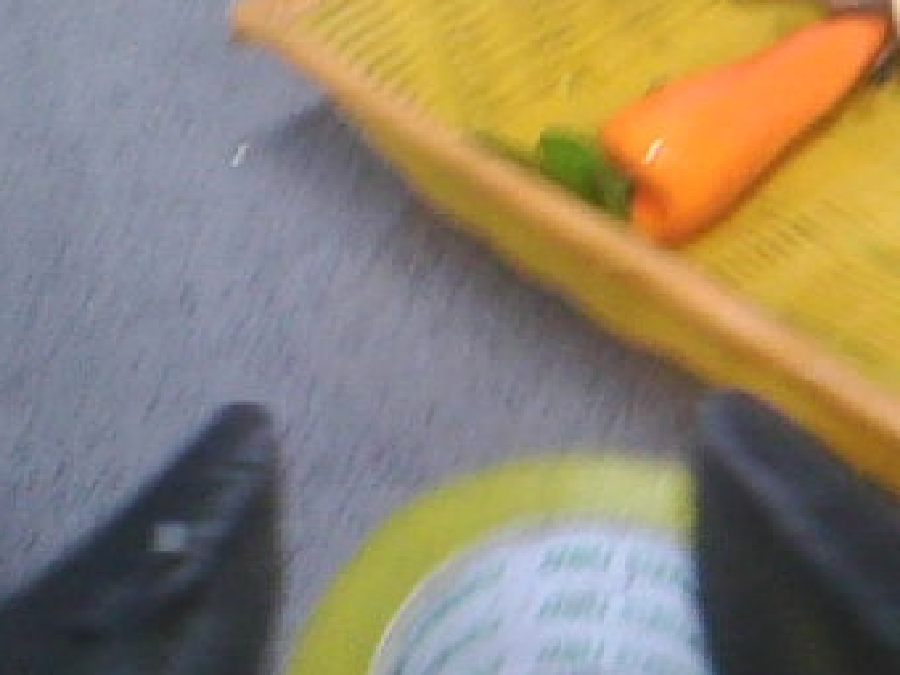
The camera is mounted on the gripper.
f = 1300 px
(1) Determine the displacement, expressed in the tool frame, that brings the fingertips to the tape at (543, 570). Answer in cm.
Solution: In the end effector's own frame, reaching the tape at (543, 570) takes a move of 1.5 centimetres to the right, 9.5 centimetres down and 12.2 centimetres forward.
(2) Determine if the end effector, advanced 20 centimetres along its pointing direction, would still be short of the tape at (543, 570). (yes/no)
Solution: no
